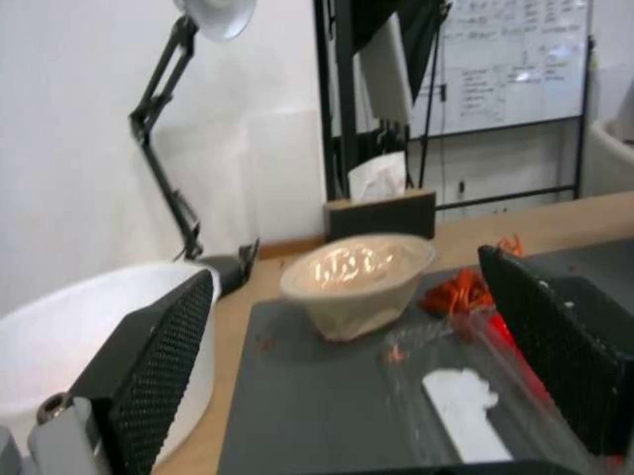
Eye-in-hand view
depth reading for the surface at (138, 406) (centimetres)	7.5
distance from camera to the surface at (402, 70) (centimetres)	119.2
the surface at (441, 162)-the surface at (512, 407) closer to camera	surface at (512, 407)
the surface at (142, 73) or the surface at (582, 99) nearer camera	surface at (142, 73)
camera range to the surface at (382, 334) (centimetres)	40.9
